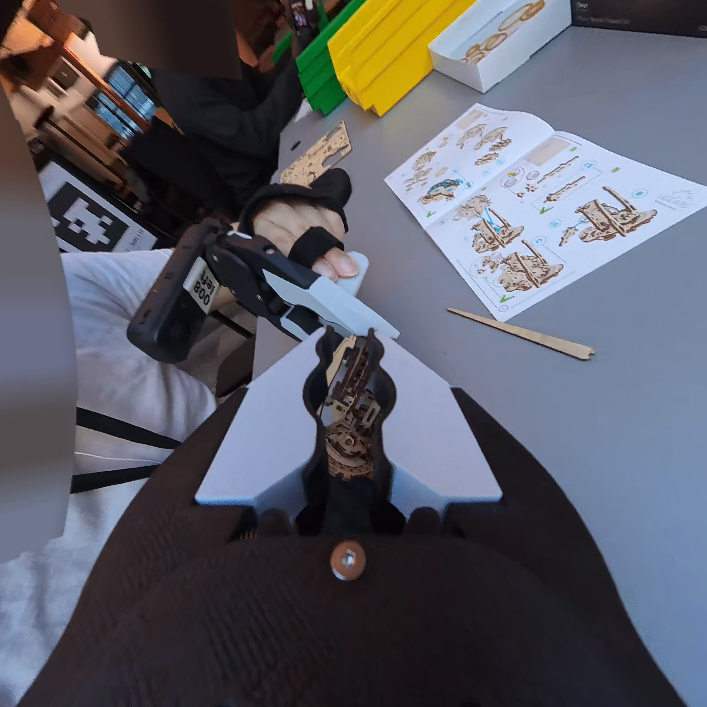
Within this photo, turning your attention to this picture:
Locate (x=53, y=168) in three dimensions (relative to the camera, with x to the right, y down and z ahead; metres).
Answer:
(-0.745, -0.459, 0.737)

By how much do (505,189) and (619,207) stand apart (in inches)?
3.68

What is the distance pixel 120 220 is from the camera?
0.848 m

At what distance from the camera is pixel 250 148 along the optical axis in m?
0.995

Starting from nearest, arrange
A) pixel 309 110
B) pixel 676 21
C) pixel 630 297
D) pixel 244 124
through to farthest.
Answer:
pixel 630 297
pixel 676 21
pixel 309 110
pixel 244 124

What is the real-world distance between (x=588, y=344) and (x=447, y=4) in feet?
1.866

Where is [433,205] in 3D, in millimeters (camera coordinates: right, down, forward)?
(87, -160, 321)

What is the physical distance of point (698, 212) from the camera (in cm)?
18.1

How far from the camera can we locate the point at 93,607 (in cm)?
4.8

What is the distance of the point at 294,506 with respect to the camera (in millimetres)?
72

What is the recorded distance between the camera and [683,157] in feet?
0.658

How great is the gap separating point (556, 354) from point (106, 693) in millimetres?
225

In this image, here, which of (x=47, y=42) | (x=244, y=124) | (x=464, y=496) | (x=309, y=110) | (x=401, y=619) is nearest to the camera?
(x=401, y=619)

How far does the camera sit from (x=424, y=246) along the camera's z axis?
1.006 feet

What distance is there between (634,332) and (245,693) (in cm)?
22.8

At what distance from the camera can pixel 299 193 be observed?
230mm

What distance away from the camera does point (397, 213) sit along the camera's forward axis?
1.190ft

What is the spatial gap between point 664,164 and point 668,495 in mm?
220

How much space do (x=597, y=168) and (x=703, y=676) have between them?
0.299 meters

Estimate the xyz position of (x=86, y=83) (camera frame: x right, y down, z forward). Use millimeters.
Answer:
(-3975, -4018, 4419)

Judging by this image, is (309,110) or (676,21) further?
(309,110)

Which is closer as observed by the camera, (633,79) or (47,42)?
(633,79)

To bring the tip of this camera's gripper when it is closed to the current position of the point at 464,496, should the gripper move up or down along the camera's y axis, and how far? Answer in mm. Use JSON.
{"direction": "down", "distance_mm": 44}

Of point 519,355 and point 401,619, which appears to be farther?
point 519,355

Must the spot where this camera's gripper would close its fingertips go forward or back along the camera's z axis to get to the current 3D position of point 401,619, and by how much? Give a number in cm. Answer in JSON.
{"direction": "back", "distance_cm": 10.9}

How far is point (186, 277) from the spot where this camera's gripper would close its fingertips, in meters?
0.147

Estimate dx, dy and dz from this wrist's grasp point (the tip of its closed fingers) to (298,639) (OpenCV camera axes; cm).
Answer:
(-0.6, 5.3, -11.1)
